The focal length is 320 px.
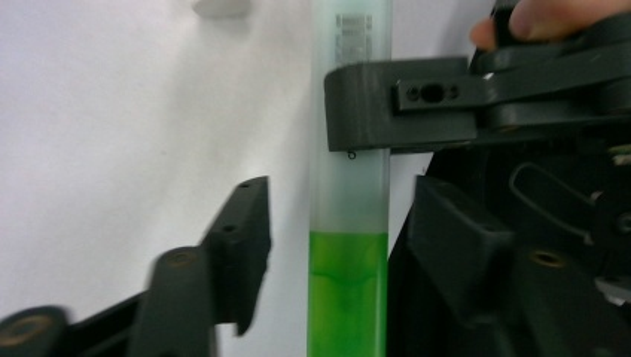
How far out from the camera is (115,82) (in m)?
0.150

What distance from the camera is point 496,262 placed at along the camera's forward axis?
2.69 inches

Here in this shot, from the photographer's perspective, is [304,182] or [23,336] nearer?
[23,336]

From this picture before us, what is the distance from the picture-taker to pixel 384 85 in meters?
0.072

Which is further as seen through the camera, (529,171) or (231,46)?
(529,171)

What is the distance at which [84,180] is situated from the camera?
0.151 metres

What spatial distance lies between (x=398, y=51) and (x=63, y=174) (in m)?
0.185

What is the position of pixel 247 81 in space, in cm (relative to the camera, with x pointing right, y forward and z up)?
(-3.4, 16.6, 5.0)

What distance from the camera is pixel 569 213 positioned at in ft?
0.782

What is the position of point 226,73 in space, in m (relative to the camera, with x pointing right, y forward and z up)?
(-0.044, 0.163, 0.053)

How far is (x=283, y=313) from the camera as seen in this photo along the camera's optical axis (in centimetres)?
18.6

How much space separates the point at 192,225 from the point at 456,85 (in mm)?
141

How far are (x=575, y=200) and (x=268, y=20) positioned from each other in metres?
0.250

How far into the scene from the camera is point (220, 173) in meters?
0.168

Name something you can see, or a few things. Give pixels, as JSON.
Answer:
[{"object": "translucent green-ended tube", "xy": [350, 223]}]

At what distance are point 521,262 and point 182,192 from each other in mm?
148

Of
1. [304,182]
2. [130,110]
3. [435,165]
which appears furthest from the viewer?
[435,165]

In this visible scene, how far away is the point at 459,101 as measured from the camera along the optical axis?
0.074 metres
